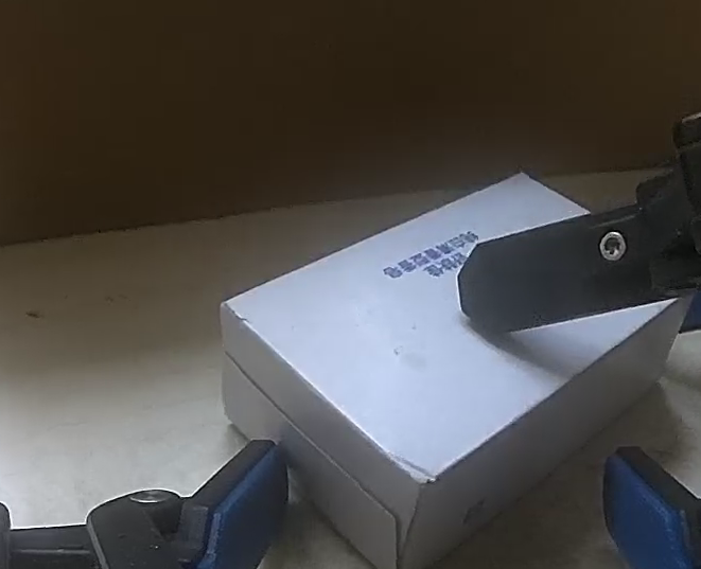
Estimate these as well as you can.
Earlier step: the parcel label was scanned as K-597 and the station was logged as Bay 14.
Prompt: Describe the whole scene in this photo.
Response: A white cardboard box with faint blue printing on its top sits on a pale surface in front of a plain brown background. Black gripper fingers, some with blue pads, reach in from the lower corners, and another dark arm-like part extends over the box from the right.

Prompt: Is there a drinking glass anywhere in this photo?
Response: No, there is no drinking glass in the photo.

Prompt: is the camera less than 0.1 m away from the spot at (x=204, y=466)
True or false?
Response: false

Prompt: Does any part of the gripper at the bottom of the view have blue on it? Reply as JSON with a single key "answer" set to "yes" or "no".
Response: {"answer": "yes"}

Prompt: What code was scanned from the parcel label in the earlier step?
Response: The parcel label was scanned as K-597.

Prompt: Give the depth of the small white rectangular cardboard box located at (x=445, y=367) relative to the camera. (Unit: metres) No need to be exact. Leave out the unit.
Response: 0.14

